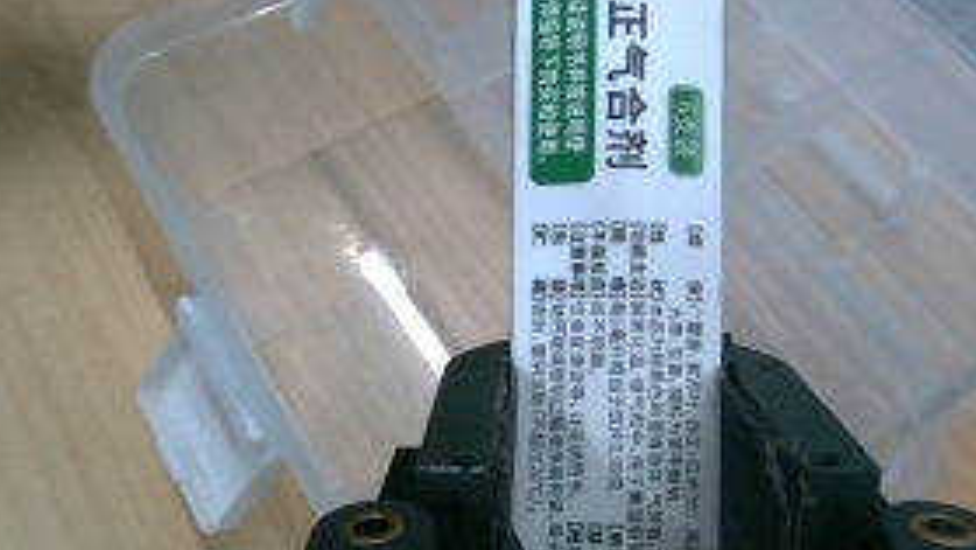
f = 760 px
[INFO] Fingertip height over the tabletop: 9 inches
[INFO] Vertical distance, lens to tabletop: 13 inches
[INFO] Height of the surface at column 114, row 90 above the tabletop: 4 inches
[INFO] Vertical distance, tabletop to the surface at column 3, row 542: 0 inches
